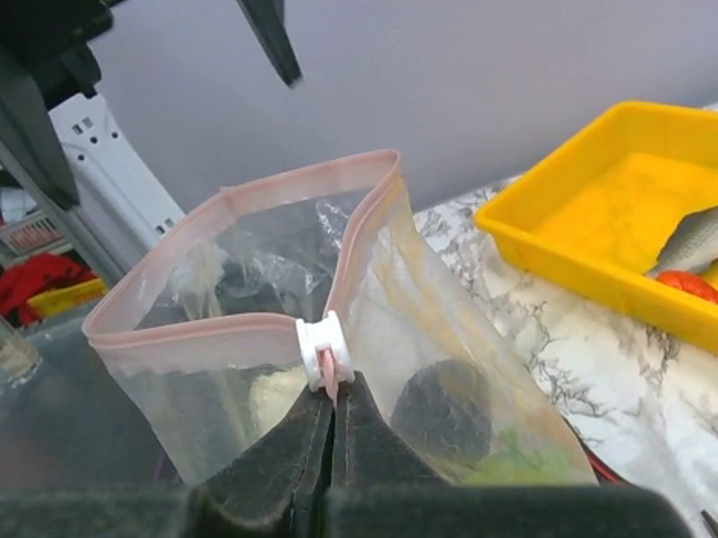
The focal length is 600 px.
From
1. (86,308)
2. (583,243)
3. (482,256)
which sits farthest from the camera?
(86,308)

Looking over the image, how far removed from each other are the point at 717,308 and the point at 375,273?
36.0cm

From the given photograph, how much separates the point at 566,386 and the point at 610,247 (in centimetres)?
17.9

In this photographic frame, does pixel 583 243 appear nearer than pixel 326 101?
Yes

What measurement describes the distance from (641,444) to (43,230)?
245.5 centimetres

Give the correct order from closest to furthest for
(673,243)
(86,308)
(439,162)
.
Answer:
(673,243), (439,162), (86,308)

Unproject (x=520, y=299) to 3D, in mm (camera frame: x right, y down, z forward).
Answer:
(162, 31, 598)

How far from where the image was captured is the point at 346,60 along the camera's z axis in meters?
0.741

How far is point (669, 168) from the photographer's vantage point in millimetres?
659

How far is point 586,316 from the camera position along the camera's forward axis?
54.6cm

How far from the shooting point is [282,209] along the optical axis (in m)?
0.244

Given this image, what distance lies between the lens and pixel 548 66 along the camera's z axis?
29.67 inches

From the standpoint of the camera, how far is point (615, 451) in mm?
434

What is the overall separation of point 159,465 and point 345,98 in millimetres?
486

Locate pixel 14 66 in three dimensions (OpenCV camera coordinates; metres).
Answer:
(-0.118, -0.069, 0.209)

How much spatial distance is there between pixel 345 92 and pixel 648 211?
0.384 m

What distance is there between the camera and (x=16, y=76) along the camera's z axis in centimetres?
20.2

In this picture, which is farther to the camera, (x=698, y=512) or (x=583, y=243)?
(x=583, y=243)

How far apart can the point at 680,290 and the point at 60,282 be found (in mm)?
2100

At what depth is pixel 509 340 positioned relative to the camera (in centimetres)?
56.1

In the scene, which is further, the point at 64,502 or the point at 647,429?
the point at 647,429

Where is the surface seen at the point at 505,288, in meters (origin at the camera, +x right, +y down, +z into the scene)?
(0.152, 0.021, 0.620)

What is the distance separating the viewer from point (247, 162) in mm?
812
